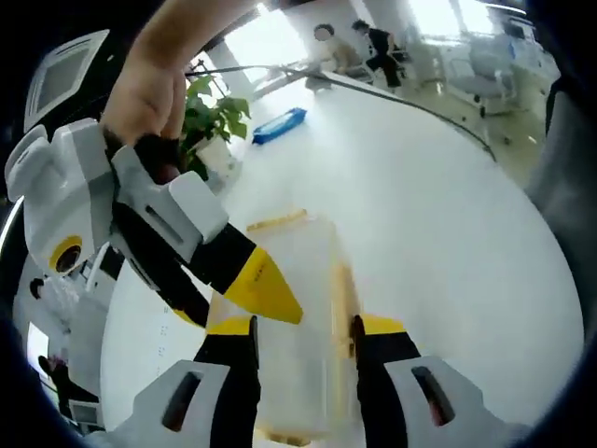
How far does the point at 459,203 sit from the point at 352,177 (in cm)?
15.8

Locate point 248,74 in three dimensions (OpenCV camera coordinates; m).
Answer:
(-1.257, -3.385, 3.401)

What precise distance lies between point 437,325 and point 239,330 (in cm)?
15.5

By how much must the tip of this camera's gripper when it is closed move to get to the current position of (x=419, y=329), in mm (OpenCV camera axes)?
(101, 39, 6)

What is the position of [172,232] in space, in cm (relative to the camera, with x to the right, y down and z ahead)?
(-6.0, 0.4, 7.5)

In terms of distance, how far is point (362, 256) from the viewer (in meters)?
0.200

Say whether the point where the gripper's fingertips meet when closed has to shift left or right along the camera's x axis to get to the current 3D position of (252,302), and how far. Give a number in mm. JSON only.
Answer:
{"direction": "left", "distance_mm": 23}

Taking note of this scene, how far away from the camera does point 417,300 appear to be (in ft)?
0.481

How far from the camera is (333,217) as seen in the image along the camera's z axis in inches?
9.86

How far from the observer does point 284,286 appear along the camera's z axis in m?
0.100

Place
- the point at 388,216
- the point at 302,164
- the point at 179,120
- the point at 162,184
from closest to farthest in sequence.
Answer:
the point at 162,184
the point at 179,120
the point at 388,216
the point at 302,164

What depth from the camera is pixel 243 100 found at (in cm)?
47.6

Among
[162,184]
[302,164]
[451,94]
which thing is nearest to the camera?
[162,184]

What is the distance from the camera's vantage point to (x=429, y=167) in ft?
0.754

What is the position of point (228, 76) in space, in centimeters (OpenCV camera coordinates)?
(-175.9, -341.8, 337.6)

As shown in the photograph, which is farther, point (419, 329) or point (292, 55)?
point (292, 55)

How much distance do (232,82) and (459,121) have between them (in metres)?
4.459

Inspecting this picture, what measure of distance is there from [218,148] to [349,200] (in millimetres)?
342

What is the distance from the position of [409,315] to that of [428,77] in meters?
3.453

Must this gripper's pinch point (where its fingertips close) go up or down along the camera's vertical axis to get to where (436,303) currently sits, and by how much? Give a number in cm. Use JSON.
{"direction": "down", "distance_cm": 2.0}

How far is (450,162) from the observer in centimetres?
21.7

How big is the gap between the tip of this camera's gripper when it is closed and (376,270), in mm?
95

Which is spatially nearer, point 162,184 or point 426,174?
point 162,184

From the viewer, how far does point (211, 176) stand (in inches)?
17.74

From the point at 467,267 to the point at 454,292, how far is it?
0.029 m

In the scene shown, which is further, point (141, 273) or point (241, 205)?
point (241, 205)

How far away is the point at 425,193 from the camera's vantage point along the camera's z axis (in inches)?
8.21
